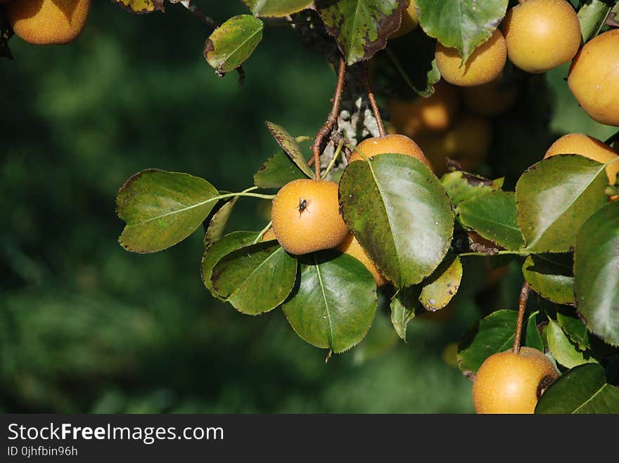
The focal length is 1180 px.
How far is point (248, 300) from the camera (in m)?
0.846
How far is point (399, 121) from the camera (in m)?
1.104
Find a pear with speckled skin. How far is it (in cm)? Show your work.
Location: (512, 381)
Edge pixels: (473, 400), (553, 363)
Span in pixels = sqrt((553 - 473)**2 + (400 - 363)**2) = 88 px
Physical span ~ 6.3 cm
Distance = focal length * physical span / span in pixels = 1180 * 6.3 / 88 = 84.5 cm
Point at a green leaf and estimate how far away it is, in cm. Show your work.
Location: (398, 216)
Edge pixels: (368, 161), (429, 273)
Span in pixels = sqrt((429 - 368)**2 + (273 - 161)**2) = 128 px
Physical span ~ 8.6 cm
Distance = focal length * physical span / span in pixels = 1180 * 8.6 / 128 = 79.3 cm
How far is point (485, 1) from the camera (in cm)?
80.8
